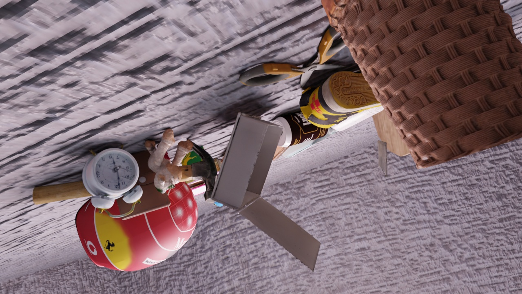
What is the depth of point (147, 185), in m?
0.675
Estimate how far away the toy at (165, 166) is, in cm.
66.3
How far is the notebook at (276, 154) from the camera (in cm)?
98.7
